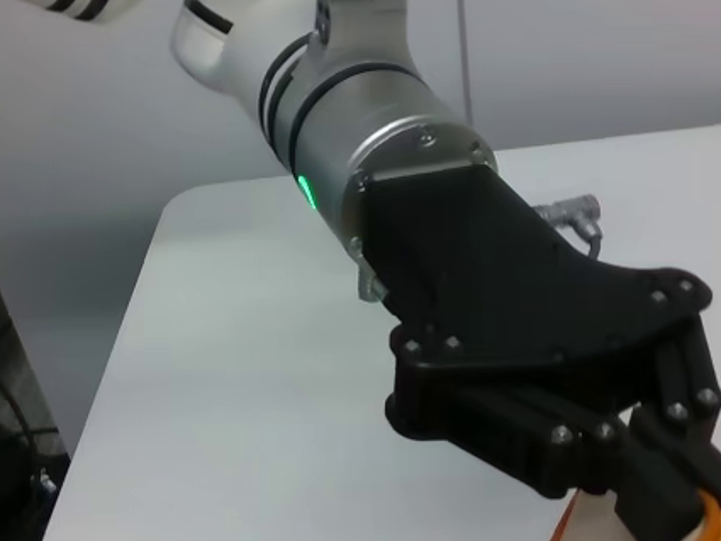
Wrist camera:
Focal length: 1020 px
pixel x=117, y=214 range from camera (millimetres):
854
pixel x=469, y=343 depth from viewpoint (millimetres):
211
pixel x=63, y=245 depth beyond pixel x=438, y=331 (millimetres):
660
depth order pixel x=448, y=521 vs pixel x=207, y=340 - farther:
pixel x=207, y=340
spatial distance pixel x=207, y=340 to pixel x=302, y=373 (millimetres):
72
